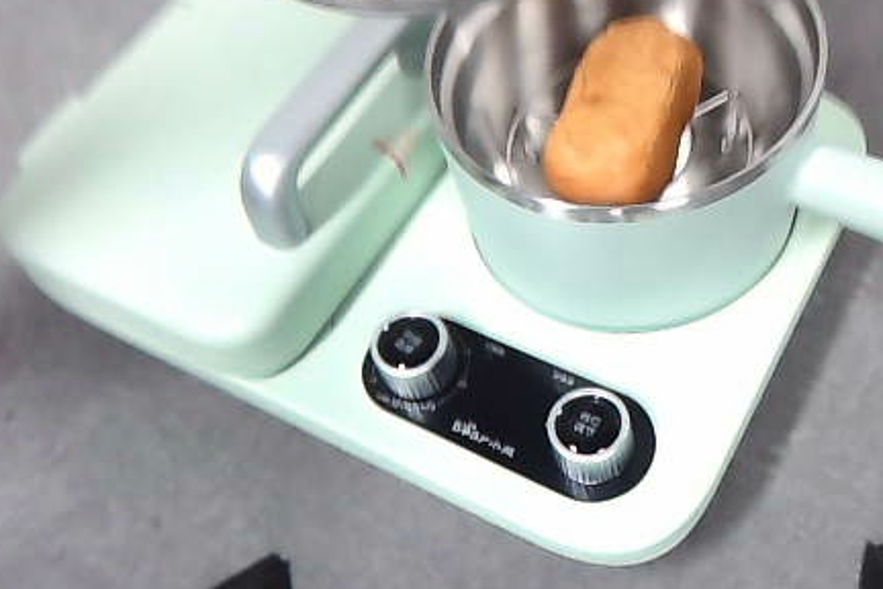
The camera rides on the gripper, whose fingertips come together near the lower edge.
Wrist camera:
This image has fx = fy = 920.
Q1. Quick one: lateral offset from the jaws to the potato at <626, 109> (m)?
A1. 0.020 right

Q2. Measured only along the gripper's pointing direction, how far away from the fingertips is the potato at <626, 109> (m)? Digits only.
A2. 0.263

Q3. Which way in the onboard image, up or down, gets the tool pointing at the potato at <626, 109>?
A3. up

